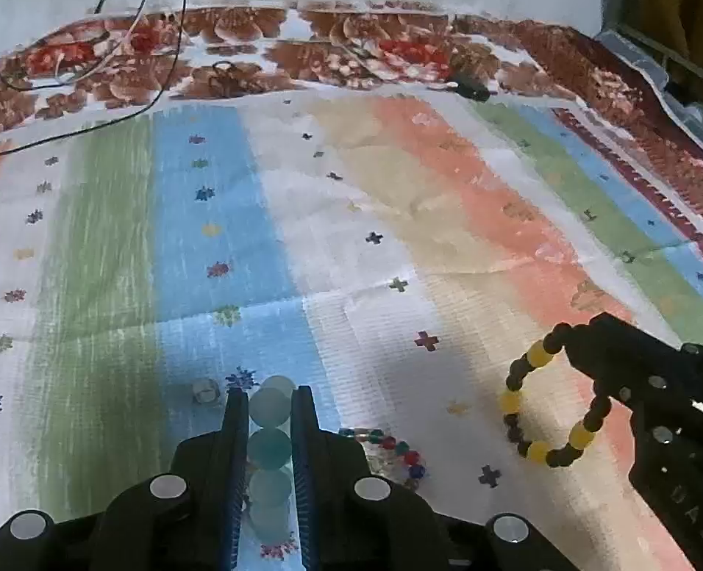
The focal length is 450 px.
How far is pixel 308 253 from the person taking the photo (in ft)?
1.30

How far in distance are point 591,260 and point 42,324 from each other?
54.6 centimetres

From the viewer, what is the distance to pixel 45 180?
43.3 cm

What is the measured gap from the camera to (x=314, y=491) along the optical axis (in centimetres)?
7.7

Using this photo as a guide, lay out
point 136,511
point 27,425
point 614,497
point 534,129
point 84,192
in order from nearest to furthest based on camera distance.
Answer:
point 136,511 < point 27,425 < point 614,497 < point 84,192 < point 534,129

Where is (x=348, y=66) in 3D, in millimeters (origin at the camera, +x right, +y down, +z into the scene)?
(7, -387, 738)

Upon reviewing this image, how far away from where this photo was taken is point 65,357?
0.28 meters

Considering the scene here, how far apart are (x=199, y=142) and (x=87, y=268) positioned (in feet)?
0.79

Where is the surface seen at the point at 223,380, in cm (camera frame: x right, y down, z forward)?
(-8.8, 6.6, 30.0)

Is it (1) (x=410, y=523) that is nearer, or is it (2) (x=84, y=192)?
(1) (x=410, y=523)

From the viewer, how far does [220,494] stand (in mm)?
74

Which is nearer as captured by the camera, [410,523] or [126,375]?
[410,523]

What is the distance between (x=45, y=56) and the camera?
64.0 cm

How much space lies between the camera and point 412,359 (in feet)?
1.09

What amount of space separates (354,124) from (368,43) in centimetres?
30.5

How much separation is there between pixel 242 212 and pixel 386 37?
58.7 cm

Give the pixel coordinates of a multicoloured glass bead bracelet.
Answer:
(382,452)

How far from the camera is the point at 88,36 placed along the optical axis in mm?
682
